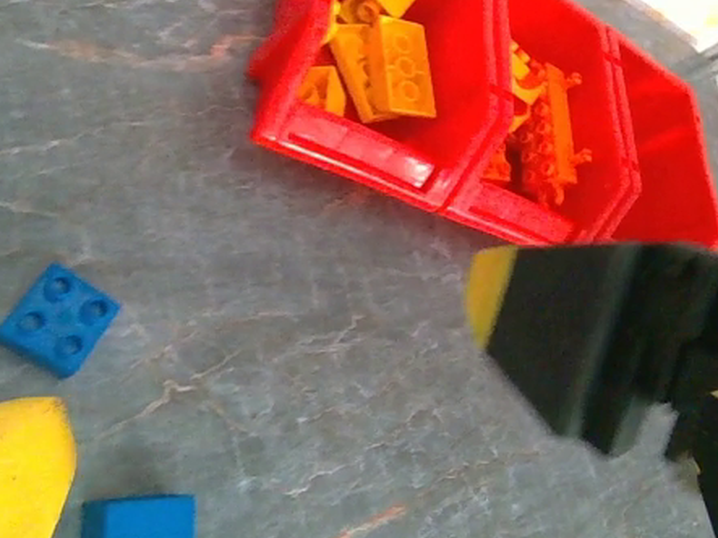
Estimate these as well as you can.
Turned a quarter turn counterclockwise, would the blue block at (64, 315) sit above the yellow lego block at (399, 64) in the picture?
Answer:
no
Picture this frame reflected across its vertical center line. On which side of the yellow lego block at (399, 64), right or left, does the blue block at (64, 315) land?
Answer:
right
